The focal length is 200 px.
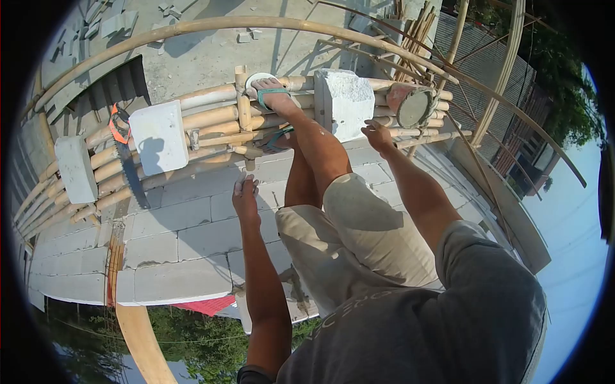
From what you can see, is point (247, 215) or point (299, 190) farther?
point (299, 190)

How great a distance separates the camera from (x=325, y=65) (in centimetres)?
206.3

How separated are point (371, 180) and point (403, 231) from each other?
2.943ft

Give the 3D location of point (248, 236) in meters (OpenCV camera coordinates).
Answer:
(-0.156, 0.101, 0.453)

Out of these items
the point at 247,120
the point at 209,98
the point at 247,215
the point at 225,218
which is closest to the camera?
the point at 247,215

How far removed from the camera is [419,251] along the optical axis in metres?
0.384

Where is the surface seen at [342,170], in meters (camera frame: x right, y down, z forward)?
(0.069, -0.057, 0.464)

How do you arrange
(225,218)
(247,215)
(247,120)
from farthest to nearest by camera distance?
(225,218) → (247,120) → (247,215)

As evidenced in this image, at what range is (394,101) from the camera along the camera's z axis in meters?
0.836

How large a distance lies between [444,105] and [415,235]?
3.765 ft

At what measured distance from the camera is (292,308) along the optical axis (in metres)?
0.714

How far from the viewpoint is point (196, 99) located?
1.834ft

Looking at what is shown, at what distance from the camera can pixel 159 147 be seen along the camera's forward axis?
0.531 meters

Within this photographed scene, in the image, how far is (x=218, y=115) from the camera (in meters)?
0.639

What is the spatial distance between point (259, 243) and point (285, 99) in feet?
1.654

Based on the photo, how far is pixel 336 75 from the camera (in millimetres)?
632

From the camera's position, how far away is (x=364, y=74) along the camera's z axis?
2196 mm

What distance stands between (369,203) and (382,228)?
0.207 ft

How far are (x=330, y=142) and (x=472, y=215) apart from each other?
53.80 inches

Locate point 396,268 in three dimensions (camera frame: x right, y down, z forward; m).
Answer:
(0.180, 0.158, 0.377)

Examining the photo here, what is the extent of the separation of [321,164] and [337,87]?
35.6cm

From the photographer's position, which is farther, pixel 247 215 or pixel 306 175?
pixel 306 175
